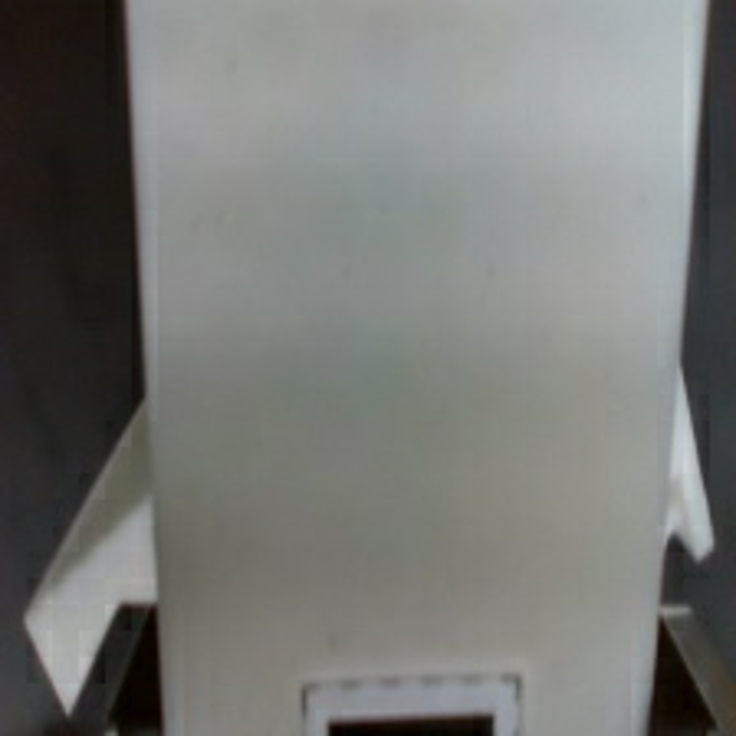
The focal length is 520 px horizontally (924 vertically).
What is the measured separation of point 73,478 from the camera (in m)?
0.231

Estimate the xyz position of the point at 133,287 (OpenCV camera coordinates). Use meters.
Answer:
(-0.102, -0.018, 0.221)

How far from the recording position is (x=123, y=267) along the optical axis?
0.219 m

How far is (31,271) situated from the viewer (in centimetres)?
21.6

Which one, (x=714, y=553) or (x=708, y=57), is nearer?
(x=708, y=57)

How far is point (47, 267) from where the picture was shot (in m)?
0.217

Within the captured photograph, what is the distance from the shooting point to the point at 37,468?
0.229 m

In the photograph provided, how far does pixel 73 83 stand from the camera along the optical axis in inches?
8.10

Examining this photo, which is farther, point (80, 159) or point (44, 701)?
point (44, 701)

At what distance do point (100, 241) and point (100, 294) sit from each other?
0.041ft

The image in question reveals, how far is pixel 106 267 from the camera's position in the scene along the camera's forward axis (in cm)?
21.8

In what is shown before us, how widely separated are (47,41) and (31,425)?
0.092m

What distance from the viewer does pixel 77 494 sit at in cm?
23.2

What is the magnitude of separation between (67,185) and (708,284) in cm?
27.9

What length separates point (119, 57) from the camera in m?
0.206

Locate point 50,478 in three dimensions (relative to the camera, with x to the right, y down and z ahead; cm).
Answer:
(-14.2, 2.9, 23.0)

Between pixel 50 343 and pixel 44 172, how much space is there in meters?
0.040

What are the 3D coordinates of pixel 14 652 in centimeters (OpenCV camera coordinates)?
(-16.7, 7.6, 24.2)

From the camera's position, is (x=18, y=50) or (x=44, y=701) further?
(x=44, y=701)

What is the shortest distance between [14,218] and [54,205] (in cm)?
1.7
